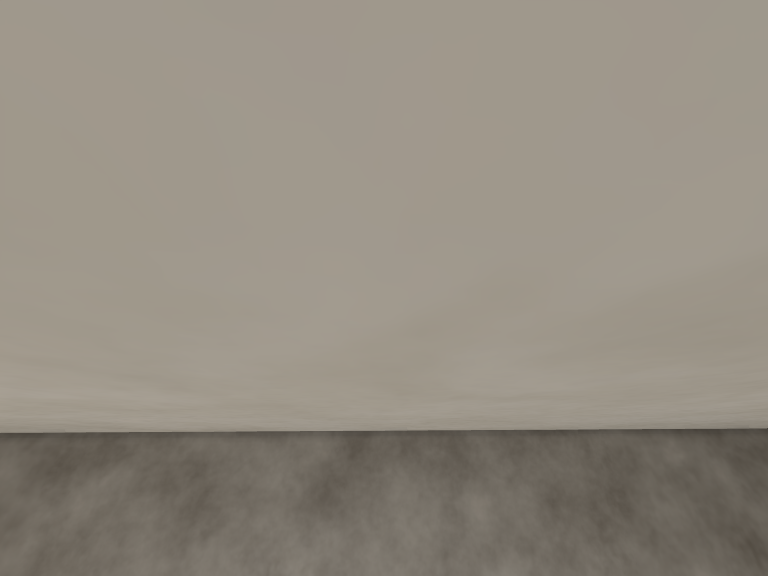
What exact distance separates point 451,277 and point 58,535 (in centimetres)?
200.4

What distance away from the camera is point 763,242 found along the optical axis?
134mm

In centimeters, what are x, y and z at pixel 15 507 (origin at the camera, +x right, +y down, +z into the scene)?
(-156.5, 93.2, 120.7)

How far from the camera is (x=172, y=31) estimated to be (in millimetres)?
64

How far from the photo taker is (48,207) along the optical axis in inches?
4.34

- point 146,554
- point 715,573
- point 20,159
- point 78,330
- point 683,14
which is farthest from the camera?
point 715,573

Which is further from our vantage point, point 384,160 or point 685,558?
point 685,558

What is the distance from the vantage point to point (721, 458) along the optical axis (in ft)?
5.07

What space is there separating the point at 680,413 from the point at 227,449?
5.789 ft

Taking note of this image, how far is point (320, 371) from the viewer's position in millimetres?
346

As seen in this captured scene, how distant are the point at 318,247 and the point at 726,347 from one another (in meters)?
0.40

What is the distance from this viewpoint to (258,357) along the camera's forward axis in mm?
291

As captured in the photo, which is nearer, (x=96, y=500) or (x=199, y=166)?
(x=199, y=166)

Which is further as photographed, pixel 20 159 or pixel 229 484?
pixel 229 484

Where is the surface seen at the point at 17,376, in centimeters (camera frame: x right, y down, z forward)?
(-45.6, 11.0, 35.3)

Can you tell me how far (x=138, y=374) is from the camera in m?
0.35

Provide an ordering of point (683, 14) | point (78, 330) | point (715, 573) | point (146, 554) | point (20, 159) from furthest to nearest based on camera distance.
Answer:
point (715, 573) > point (146, 554) > point (78, 330) > point (20, 159) > point (683, 14)

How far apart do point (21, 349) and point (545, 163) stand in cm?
43.3

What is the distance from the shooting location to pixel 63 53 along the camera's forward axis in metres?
0.07

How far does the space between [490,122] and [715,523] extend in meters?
2.39

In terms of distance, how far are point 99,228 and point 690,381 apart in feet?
2.20

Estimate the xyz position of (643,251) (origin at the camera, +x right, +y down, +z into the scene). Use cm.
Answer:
(12.7, -1.8, 13.9)

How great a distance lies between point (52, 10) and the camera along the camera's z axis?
6.1 centimetres
